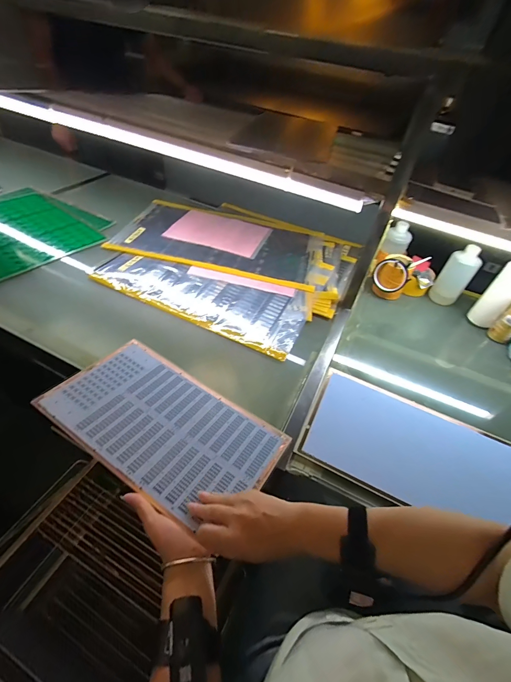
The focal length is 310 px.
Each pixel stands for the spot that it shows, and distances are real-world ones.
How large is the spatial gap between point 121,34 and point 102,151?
53.5 centimetres

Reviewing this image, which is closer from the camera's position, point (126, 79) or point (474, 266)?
point (474, 266)

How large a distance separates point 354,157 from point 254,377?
78.5 centimetres

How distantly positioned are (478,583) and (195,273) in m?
0.79

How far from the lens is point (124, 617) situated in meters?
0.78

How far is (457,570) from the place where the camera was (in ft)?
1.07

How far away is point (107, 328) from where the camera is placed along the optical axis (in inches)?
27.60

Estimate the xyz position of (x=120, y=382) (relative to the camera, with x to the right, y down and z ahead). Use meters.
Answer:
(-0.257, 0.078, 0.590)

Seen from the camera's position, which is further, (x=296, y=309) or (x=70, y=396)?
(x=296, y=309)

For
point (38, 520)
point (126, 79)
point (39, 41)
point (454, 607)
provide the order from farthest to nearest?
point (126, 79), point (39, 41), point (38, 520), point (454, 607)

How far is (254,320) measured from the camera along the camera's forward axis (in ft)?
2.57

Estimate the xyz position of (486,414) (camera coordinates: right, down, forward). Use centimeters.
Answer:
(74.3, 23.5, 99.7)

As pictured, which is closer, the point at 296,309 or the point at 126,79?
the point at 296,309

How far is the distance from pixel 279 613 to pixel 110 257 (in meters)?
0.90

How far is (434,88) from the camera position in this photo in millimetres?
662

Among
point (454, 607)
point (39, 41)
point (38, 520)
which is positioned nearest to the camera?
point (454, 607)

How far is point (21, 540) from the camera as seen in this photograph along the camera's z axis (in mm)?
651

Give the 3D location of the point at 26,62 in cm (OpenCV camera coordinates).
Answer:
(-90.1, -109.5, 121.9)

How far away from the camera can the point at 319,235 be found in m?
1.06

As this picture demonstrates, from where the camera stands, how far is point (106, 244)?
89.3 cm

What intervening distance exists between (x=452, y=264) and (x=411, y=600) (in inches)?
30.51

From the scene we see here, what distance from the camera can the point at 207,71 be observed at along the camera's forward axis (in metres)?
1.49

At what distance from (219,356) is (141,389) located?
200 mm
